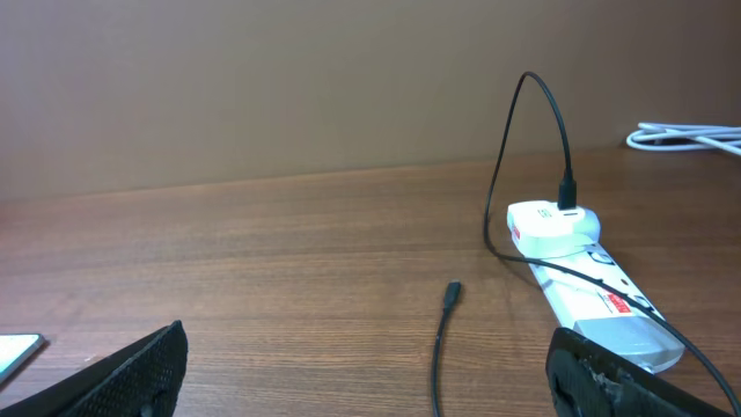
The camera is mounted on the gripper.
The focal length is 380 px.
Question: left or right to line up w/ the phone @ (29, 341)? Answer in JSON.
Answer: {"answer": "left"}

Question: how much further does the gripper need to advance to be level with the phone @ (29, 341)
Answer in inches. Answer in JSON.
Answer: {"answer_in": 8.0}

